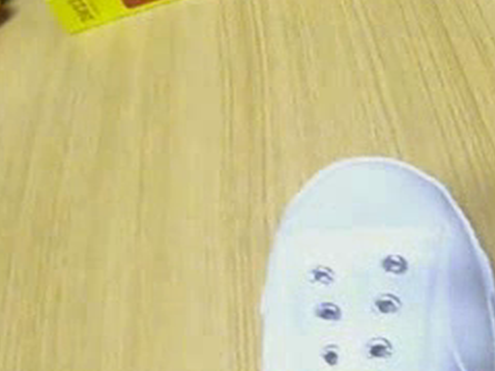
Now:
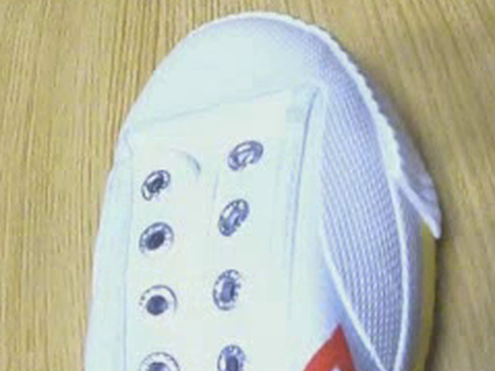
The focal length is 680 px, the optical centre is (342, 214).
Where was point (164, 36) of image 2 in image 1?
[273, 149]
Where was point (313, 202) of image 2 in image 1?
[443, 305]
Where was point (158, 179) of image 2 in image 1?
[322, 271]
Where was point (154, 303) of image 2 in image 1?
[328, 356]
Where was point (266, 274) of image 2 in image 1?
[410, 347]
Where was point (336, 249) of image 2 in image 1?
[457, 340]
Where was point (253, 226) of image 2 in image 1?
[401, 313]
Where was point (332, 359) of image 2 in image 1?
out of view
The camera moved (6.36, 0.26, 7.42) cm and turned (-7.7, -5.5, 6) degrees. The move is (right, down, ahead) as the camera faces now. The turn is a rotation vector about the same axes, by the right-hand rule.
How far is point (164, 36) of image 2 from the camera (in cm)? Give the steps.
In image 1: (273, 149)
Lens distortion: too large to triangulate
Estimated depth ≈ 26.6 cm
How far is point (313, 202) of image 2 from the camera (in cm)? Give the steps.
In image 1: (443, 305)
Lens distortion: too large to triangulate
Estimated depth ≈ 15.7 cm
